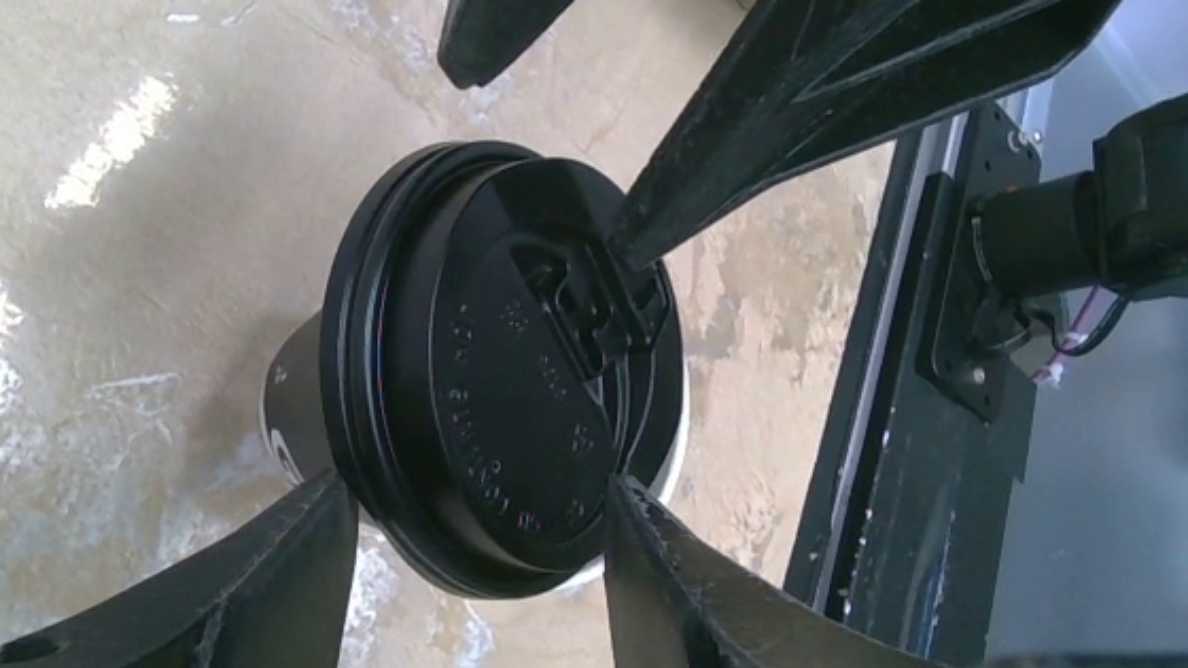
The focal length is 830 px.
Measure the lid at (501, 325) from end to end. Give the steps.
Actual size ≈ 9.0 cm
Endpoints: (501, 145), (501, 594)
Size in pixels = 594 - 145 = 449 px
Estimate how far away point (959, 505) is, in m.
0.45
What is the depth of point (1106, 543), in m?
0.53
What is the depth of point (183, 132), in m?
0.25
